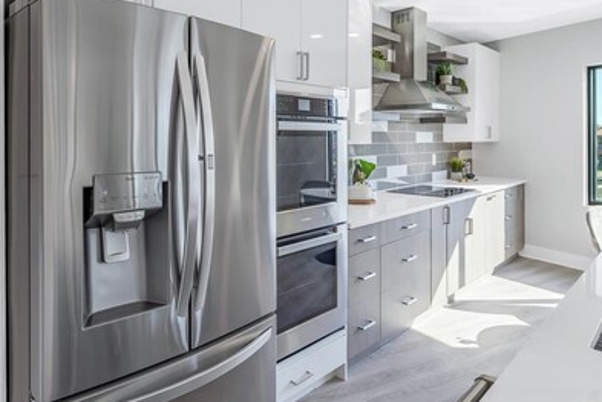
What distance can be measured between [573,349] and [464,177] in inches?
169

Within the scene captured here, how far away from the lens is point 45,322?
114 cm

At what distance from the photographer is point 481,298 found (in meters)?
4.22

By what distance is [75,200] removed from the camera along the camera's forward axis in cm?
116

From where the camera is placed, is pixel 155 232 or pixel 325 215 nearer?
pixel 155 232

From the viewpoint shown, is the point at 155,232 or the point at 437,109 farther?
the point at 437,109

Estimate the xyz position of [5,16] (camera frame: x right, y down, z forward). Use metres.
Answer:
(-0.85, -0.53, 1.16)

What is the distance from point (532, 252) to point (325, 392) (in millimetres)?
3813

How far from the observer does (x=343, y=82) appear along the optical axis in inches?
100

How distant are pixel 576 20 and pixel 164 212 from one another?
4958 mm

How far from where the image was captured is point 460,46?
16.6ft

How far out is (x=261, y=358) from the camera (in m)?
1.74

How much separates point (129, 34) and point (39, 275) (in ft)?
2.31

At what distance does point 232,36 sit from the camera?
152cm

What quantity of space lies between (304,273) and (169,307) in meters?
0.97

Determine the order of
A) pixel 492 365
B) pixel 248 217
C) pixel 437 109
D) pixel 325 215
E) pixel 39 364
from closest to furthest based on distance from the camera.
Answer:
pixel 39 364, pixel 248 217, pixel 325 215, pixel 492 365, pixel 437 109

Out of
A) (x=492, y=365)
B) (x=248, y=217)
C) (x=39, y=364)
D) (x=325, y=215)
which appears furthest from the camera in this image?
(x=492, y=365)

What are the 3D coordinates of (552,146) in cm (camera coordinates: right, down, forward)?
(257, -59, 521)

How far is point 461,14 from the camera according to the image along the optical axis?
14.4 feet

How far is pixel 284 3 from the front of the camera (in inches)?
83.1

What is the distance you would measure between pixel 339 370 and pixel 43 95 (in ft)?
7.26

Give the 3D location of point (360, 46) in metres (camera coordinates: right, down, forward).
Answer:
(0.39, -1.05, 3.11)

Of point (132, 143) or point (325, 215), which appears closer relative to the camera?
point (132, 143)
